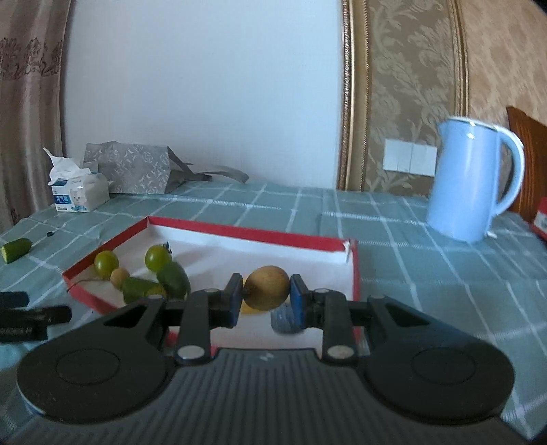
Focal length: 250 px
**please estimate depth for the point at (138, 191)
Give it in inches.**
22.8 inches

**please estimate depth for the light blue kettle at (474, 178)
Give it in inches.**
14.1 inches

**please estimate depth for the small round brown fruit at (267, 287)
Give it in inches.**
4.9 inches

**please estimate depth for the point at (468, 266)
Give it in inches.**
12.1 inches

**please estimate depth for the red box at (246, 233)
Give it in inches.**
13.8 inches

**please estimate depth for the point at (200, 35)
Give it in inches.**
27.3 inches

**At what distance from the camera does the point at (247, 61) appear? Give it in inches.**
27.9 inches

